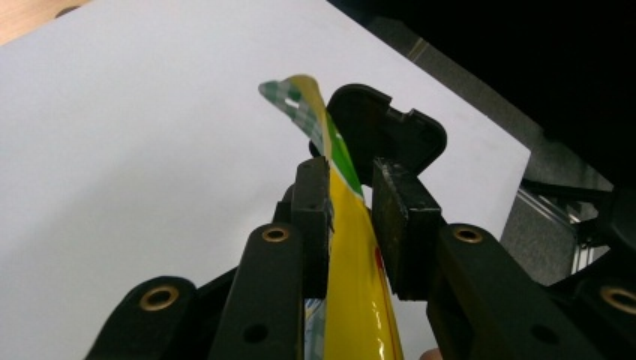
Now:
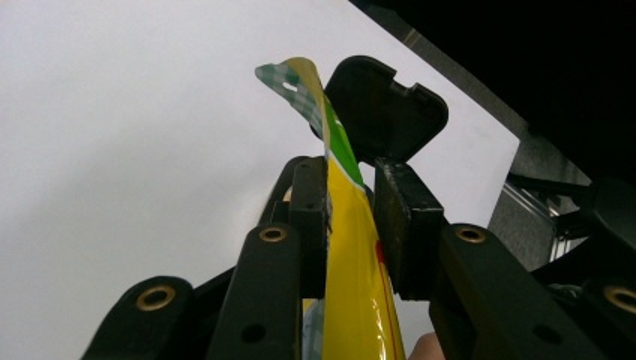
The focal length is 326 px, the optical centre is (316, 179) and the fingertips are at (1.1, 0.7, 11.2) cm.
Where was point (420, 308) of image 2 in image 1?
[420, 316]
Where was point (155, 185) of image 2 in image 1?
[162, 208]
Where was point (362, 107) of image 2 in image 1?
[360, 132]
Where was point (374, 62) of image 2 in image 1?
[369, 90]
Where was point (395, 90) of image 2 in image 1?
[391, 116]
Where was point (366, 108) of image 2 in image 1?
[364, 134]
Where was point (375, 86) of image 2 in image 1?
[372, 112]
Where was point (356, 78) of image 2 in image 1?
[352, 105]
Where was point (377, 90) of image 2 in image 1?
[373, 116]
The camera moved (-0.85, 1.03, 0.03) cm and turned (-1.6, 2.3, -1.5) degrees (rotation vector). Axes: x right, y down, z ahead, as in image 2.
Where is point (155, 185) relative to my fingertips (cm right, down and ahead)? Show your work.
Same point in image 1: (162, 208)
Lens distortion: small
With the camera's turn undone = (162, 208) rotated by (1.6, -2.3, 1.5) degrees = (145, 195)
Shift in x = 145 - 155 = -10 px
Pixels from centre = 145 - 316 = -171 px
Depth = (focal length * move right - pixels from centre * move ahead) / shift = (326 * (-0.85) - (-171) * 0.03) / (-10) = (-277.1 - (-5.13)) / (-10) = -271.97 / (-10) = 27.2 cm
Right of the camera = (x - centre x) * depth / focal length = (155 - 316) * 27.2 / 326 = -13.4 cm
Down from the camera = (y - centre y) * depth / focal length = (185 - 179) * 27.2 / 326 = 0.5 cm
From the fingertips = (right, down, depth) - fingertips = (-13.4, 0.5, 27.2) - (1.1, 0.7, 11.2) = (-14.5, -0.2, 16.0) cm
Between the fingers? no
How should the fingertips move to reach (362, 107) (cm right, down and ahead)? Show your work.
Same point in image 1: (360, 132)
Lens distortion: small
With the camera's turn undone = (360, 132) rotated by (1.6, -2.3, 1.5) degrees = (348, 124)
Shift in y = 124 - 107 = 17 px
Pixels from centre = 124 - 179 = -55 px
Depth = (focal length * move down - pixels from centre * move ahead) / shift = (326 * 1.03 - (-55) * 0.03) / 17 = (335.78 - (-1.65)) / 17 = 337.43 / 17 = 19.8 cm
Right of the camera = (x - centre x) * depth / focal length = (362 - 316) * 19.8 / 326 = 2.8 cm
Down from the camera = (y - centre y) * depth / focal length = (107 - 179) * 19.8 / 326 = -4.4 cm
From the fingertips = (right, down, depth) - fingertips = (2.8, -4.4, 19.8) - (1.1, 0.7, 11.2) = (1.7, -5.1, 8.6) cm
Between the fingers? no
